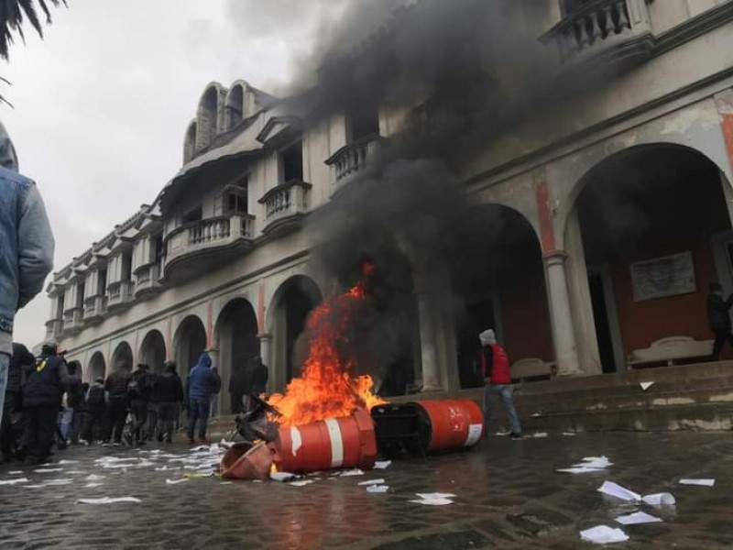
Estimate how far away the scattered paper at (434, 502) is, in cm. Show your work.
Edge pixels: (410, 502), (453, 501)
Physical span: about 31.2 cm
Span in the image = sqrt((453 - 410)^2 + (502 - 501)^2) = 43 px
Focal length: about 530 px
Depth = focal length * physical span / span in the image = 530 * 31.2 / 43 = 384.6 cm
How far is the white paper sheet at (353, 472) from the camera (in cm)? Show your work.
Edge pixels: (339, 475), (364, 473)
Physical span: about 28.5 cm
Span in the image = sqrt((364 - 339)^2 + (475 - 473)^2) = 25 px
Depth = focal length * physical span / span in the image = 530 * 28.5 / 25 = 604.2 cm
